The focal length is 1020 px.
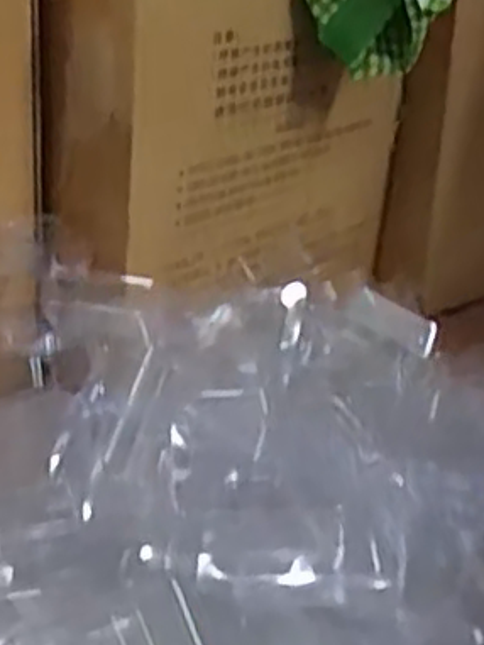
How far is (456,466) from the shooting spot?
49.3 centimetres

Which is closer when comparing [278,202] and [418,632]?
[418,632]

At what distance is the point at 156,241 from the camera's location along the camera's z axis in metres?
0.63

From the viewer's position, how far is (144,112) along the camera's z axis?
22.71 inches

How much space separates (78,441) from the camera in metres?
0.51

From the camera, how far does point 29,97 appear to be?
58.1 centimetres

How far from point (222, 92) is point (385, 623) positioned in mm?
323

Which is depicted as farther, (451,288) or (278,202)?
(451,288)

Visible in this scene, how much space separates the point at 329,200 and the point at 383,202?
0.09 m

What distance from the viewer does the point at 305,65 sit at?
0.67 m

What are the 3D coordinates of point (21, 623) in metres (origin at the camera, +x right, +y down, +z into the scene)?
(-0.093, 0.126, 0.445)

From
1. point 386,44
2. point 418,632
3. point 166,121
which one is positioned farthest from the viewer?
point 386,44

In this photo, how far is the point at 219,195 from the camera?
65.1 cm

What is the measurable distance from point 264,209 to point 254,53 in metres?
0.11

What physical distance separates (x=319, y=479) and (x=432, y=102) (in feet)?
1.29

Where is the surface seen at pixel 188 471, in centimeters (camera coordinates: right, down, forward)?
(-2.5, 7.0, 49.4)

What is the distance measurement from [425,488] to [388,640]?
0.07m

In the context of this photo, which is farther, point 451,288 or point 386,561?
point 451,288

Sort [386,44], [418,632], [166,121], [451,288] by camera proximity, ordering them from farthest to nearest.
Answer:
1. [451,288]
2. [386,44]
3. [166,121]
4. [418,632]

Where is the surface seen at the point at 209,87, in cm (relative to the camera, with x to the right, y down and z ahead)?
(-2.0, -14.1, 60.6)

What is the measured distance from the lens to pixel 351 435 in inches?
19.24

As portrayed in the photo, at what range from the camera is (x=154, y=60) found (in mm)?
570

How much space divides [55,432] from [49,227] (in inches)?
6.38
